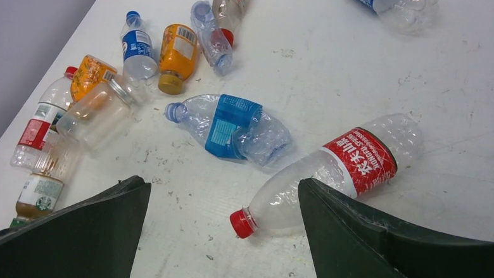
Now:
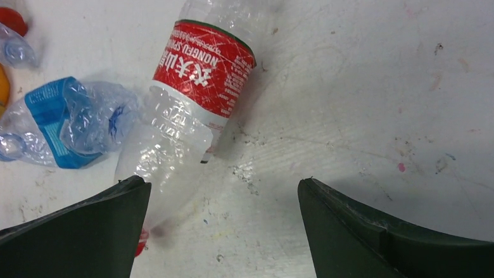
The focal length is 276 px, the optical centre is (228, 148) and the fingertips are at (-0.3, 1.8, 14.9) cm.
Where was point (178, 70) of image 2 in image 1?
[352, 156]
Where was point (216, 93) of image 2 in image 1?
[366, 182]
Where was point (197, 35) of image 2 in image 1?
[375, 146]
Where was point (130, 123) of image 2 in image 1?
[277, 156]
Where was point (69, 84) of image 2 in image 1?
[259, 109]
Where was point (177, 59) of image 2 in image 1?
[355, 150]
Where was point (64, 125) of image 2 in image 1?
[237, 129]
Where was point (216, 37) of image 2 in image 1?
[386, 154]
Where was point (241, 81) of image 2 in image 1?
[379, 183]
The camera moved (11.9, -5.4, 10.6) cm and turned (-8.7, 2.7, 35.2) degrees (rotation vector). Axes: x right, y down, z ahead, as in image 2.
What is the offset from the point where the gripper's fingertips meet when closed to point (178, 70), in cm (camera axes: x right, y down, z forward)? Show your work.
Match in image 1: (352, 156)
Lens distortion: small
Without the rotation = (352, 156) rotated by (8.7, -2.7, -35.2) degrees = (310, 47)
Disparity in x = 310 - 178 = 132 px
Pixels from centre = 310 - 228 = 82 px
Depth = (focal length * move right - pixels from centre * move ahead) / disparity = (276 * 11.9 - 82 * 10.6) / 132 = (3284.4 - 869.2) / 132 = 2415.2 / 132 = 18.3 cm
Right of the camera = (x - centre x) * depth / focal length = (178 - 228) * 18.3 / 276 = -3.3 cm
Down from the camera = (y - centre y) * depth / focal length = (70 - 148) * 18.3 / 276 = -5.2 cm
From the fingertips = (right, down, depth) - fingertips = (-3.3, -5.2, 18.3) - (-0.3, 1.8, 14.9) = (-3.0, -7.0, 3.4) cm
Between the fingers? no
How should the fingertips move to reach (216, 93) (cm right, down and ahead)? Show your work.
Match in image 1: (366, 182)
Lens distortion: small
Without the rotation = (366, 182) rotated by (8.7, -2.7, -35.2) degrees = (335, 61)
Disparity in x = 335 - 216 = 119 px
Pixels from centre = 335 - 228 = 107 px
Depth = (focal length * move right - pixels from centre * move ahead) / disparity = (276 * 11.9 - 107 * 10.6) / 119 = (3284.4 - 1134.2) / 119 = 2150.2 / 119 = 18.1 cm
Right of the camera = (x - centre x) * depth / focal length = (216 - 228) * 18.1 / 276 = -0.8 cm
Down from the camera = (y - centre y) * depth / focal length = (93 - 148) * 18.1 / 276 = -3.6 cm
From the fingertips = (right, down, depth) - fingertips = (-0.8, -3.6, 18.1) - (-0.3, 1.8, 14.9) = (-0.5, -5.4, 3.2) cm
Between the fingers? no
